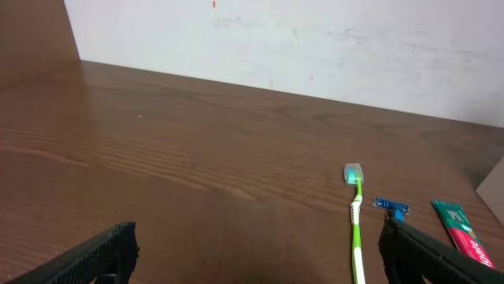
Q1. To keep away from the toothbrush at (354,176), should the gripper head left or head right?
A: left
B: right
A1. A

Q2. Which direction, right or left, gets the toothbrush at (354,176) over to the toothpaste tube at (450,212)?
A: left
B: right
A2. B

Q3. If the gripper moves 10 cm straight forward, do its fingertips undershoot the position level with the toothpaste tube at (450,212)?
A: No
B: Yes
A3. B

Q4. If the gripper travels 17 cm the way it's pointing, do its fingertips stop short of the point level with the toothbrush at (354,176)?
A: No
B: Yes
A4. B

